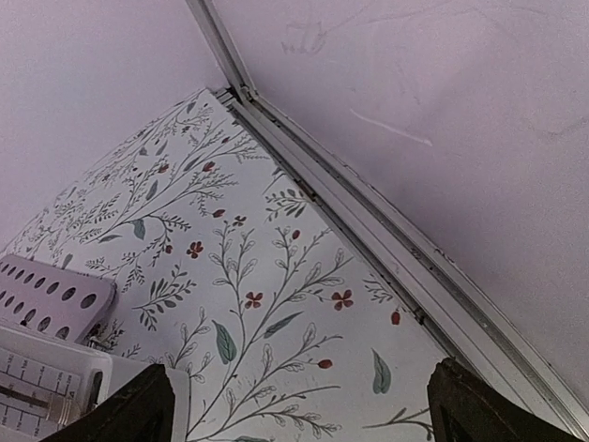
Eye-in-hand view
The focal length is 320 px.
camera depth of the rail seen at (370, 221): 254 mm
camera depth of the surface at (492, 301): 194 mm
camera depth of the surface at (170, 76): 441 mm
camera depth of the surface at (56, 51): 323 mm
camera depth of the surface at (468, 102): 124 mm
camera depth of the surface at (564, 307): 126 mm
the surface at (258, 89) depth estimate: 468 mm
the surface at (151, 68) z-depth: 417 mm
